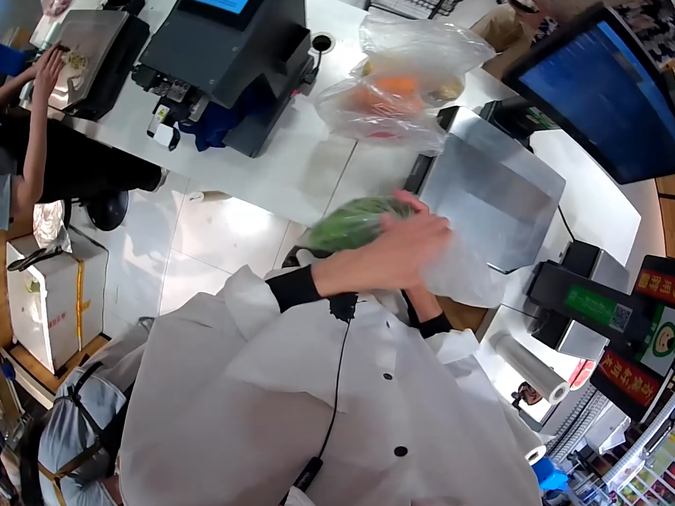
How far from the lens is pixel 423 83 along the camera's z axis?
60.1 cm

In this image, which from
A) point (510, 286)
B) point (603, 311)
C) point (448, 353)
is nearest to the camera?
point (448, 353)

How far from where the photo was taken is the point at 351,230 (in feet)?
1.623

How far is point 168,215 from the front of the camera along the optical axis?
1.455 metres

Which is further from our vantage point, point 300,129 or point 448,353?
point 300,129

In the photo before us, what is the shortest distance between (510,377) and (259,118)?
1.158m

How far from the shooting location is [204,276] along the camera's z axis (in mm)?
1489

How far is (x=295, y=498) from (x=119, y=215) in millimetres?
1779

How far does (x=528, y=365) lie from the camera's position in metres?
0.738

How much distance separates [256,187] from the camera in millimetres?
723

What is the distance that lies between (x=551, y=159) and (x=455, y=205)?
1.557 ft

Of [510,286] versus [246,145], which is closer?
[246,145]

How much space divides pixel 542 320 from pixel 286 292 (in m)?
0.865

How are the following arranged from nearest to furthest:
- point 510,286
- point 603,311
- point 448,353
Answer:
point 448,353
point 603,311
point 510,286

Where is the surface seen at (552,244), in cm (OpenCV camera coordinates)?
(68.6, -2.6, 80.7)

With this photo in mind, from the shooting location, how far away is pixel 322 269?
39.7cm

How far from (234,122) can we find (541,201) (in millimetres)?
756

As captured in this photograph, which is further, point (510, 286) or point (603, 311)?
point (510, 286)

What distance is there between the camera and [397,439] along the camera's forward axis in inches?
9.21

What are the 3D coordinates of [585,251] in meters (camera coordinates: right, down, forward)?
(0.784, -0.001, 0.741)

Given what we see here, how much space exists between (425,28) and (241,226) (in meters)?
1.249

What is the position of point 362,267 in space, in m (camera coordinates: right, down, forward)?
(0.032, 0.019, 0.392)

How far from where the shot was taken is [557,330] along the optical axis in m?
0.750
